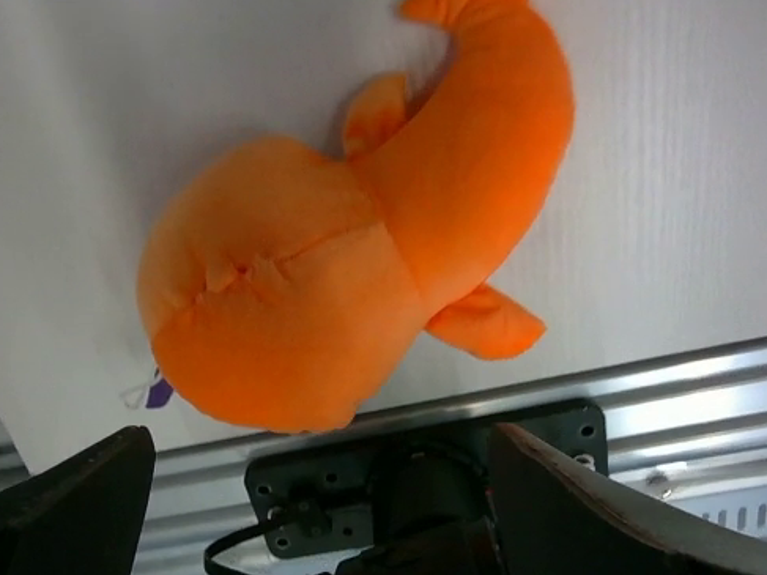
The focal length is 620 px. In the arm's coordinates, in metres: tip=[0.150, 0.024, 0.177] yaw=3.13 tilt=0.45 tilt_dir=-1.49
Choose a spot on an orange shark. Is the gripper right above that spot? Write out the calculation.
Orange shark: at (296, 270)
Spot straight below the gripper: (329, 337)
Error right in the picture ≈ -0.011 m
Error up in the picture ≈ 0.023 m
Picture right, in the arm's axes = (cos(yaw), sin(yaw)) = (cos(3.13), sin(3.13)) = (-1.000, 0.012)
Picture up, in the arm's axes = (-sin(yaw), cos(yaw)) = (-0.012, -1.000)
Move = error right * picture right + error up * picture up = -0.011 * (-1.000, 0.012) + 0.023 * (-0.012, -1.000) = (0.011, -0.023) m
Target = tip + move = (0.150, 0.024) + (0.011, -0.023) = (0.161, 0.001) m
Length of the move = sqrt(0.011^2 + (-0.023)^2) = 0.025 m
Lined up (within 0.02 m)? 0.025 >= 0.02, so no
